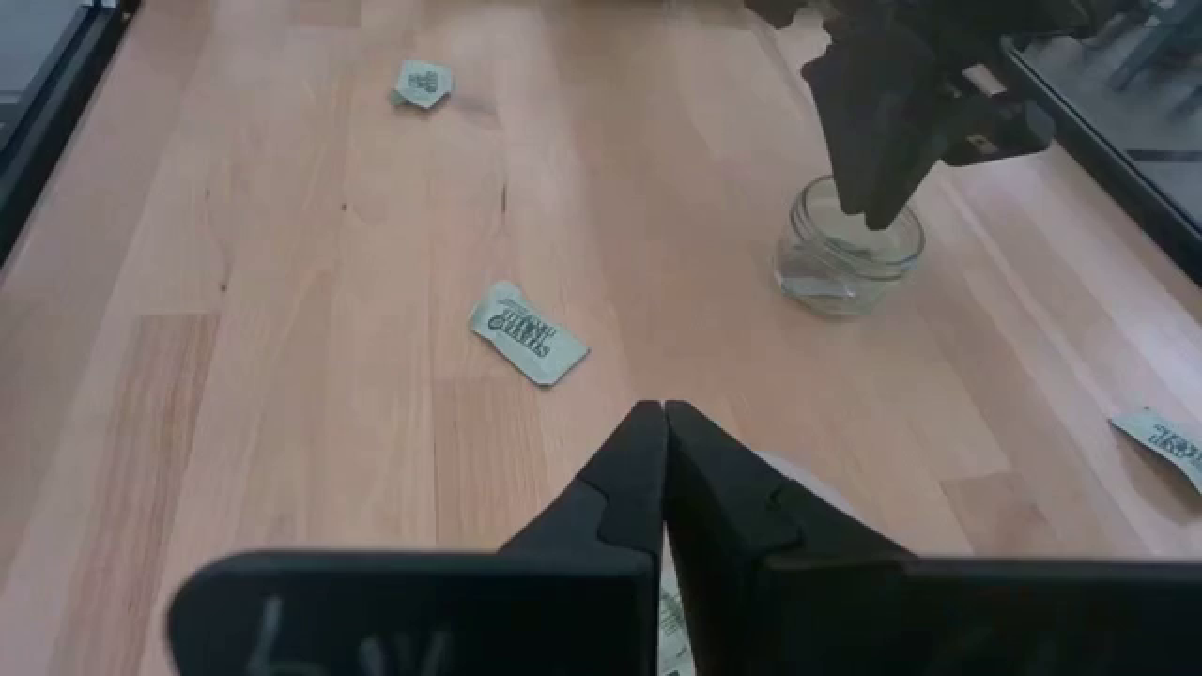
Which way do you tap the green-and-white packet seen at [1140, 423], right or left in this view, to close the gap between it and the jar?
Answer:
left
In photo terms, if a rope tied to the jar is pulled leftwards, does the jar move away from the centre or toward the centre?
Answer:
toward the centre
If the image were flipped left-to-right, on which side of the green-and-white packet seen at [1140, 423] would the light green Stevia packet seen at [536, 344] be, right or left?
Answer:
right
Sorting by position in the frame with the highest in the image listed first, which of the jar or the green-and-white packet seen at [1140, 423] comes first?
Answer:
the jar
